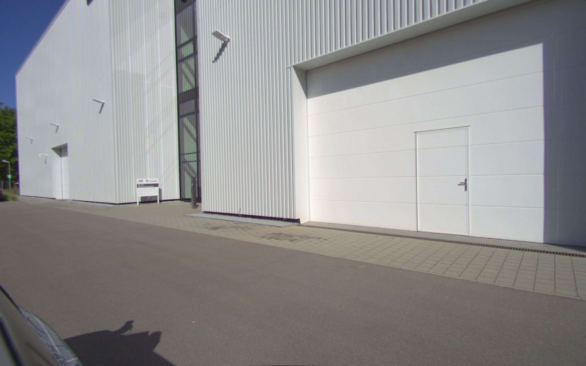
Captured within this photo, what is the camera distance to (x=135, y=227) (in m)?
9.57

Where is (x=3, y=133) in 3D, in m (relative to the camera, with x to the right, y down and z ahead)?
(-44.22, -7.36, 47.20)

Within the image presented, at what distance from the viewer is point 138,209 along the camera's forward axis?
15448 mm

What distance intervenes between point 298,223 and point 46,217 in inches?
461

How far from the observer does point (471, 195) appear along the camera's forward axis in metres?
6.31

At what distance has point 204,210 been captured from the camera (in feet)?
46.1

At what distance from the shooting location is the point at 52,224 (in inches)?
434

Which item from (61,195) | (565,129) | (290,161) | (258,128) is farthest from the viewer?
(61,195)

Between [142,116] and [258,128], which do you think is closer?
[258,128]

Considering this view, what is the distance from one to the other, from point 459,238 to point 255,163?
5872 mm

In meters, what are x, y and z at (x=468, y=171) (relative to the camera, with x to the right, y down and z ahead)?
(3.74, -0.21, 6.33)

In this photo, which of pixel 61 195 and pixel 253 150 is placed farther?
pixel 61 195

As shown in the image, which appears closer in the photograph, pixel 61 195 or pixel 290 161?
pixel 290 161

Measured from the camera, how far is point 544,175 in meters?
5.55

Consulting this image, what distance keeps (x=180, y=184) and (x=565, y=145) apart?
62.0 feet

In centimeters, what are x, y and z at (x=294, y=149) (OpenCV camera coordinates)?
(18, -89, 858)

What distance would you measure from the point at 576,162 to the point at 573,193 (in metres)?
0.53

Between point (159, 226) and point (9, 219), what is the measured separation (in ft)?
29.4

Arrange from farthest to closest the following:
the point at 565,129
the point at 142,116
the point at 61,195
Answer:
the point at 61,195
the point at 142,116
the point at 565,129

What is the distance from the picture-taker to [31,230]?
9914mm

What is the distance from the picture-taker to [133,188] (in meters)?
17.9

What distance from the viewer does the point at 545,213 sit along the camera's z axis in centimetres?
555

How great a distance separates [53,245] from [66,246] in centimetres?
42
